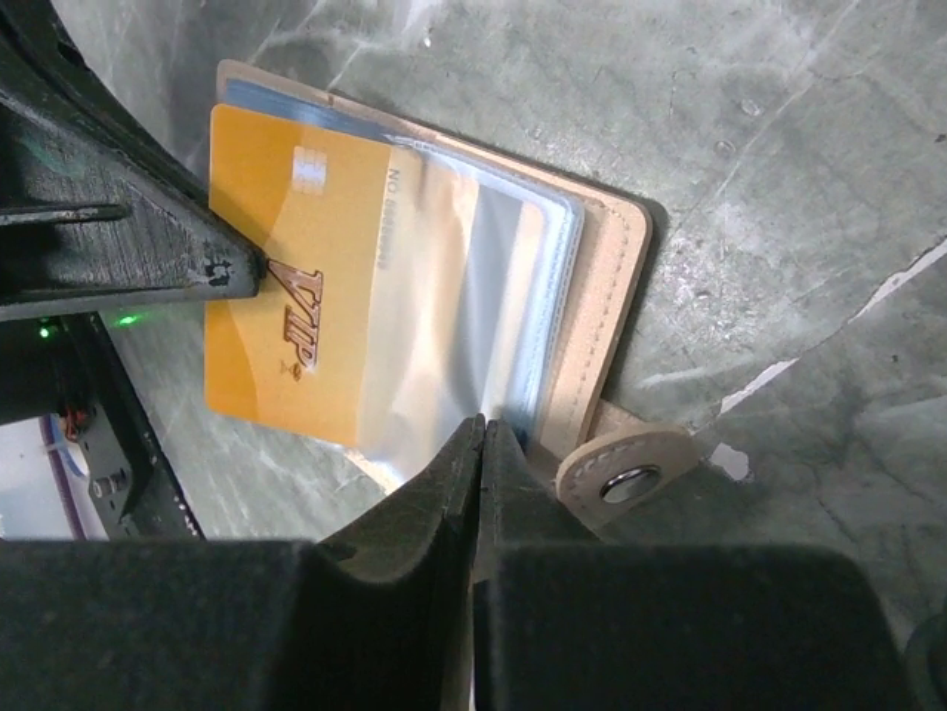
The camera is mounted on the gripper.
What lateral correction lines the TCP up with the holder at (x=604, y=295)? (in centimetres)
Estimate: 2.4 centimetres right.
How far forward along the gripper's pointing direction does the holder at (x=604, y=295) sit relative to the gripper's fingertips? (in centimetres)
0.8 centimetres more.
